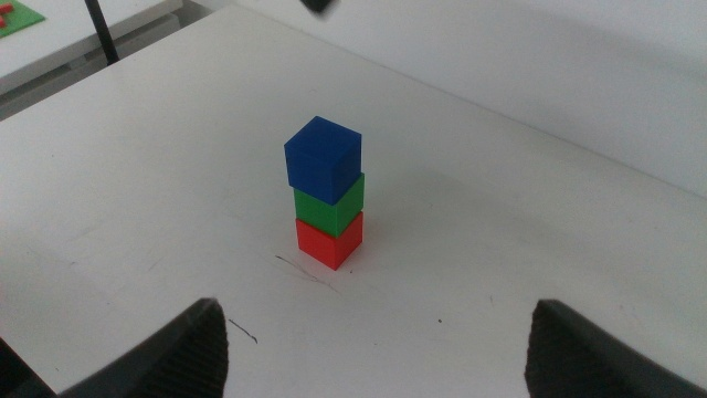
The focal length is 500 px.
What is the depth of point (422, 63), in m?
0.748
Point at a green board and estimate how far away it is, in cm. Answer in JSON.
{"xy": [33, 17], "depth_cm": 87.9}
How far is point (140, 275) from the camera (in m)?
0.521
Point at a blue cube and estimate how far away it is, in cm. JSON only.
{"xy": [323, 149], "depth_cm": 43.0}
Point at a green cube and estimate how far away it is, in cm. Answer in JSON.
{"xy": [327, 217], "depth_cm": 47.6}
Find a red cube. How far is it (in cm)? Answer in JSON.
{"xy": [329, 249], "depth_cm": 51.0}
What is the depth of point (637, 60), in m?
0.563
